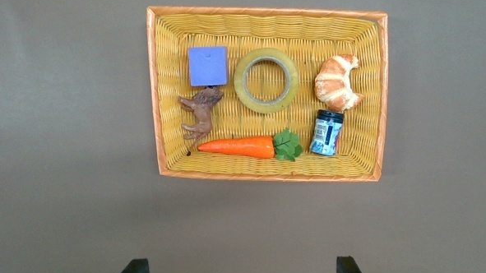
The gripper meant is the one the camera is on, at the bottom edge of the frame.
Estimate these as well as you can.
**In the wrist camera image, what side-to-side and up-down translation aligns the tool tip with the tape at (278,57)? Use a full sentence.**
The horizontal and vertical correction to target the tape is 37 mm to the right and 167 mm up.

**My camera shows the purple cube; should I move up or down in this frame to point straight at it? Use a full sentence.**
In the gripper's camera frame, the direction toward the purple cube is up.

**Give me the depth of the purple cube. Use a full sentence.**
The camera sees the purple cube at a depth of 522 mm.

